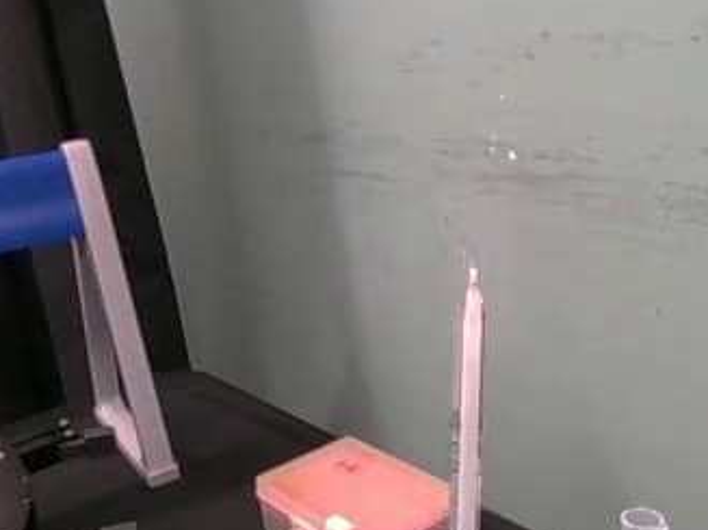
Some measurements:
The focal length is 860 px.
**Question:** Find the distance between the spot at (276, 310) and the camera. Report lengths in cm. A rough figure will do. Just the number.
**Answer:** 132

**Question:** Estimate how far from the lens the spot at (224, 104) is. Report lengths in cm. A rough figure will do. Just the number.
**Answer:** 128

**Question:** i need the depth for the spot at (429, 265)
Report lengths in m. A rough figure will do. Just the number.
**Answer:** 1.00

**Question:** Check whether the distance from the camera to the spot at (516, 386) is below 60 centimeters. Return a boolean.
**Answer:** False

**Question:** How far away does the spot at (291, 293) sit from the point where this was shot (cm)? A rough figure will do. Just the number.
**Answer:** 127

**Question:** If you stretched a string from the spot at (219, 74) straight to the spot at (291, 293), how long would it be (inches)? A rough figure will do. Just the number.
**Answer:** 13

